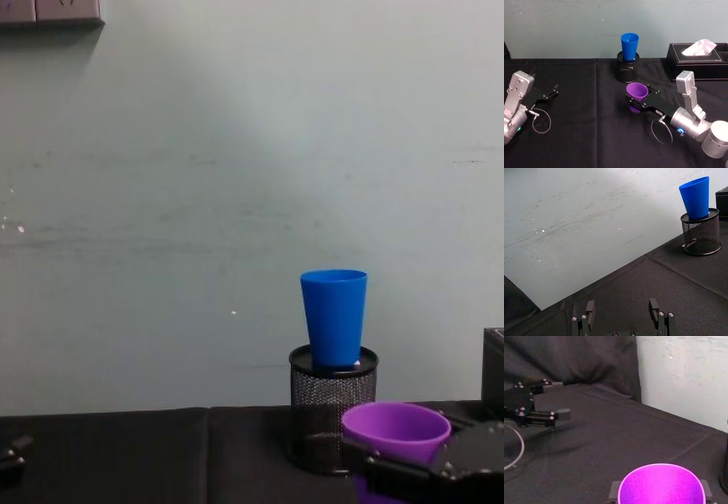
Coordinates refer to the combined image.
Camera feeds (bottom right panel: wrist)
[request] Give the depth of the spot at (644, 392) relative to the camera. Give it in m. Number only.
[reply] 1.063
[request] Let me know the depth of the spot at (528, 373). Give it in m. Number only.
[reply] 0.792
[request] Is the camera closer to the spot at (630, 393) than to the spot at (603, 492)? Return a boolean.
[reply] false
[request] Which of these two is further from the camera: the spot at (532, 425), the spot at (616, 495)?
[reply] spot at (532, 425)
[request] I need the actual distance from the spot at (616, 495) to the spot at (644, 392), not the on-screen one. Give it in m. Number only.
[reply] 0.936
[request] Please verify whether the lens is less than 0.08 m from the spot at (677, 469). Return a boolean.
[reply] false
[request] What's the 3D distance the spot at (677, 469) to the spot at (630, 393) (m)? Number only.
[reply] 0.755
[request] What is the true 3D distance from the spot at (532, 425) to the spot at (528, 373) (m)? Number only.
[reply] 0.477
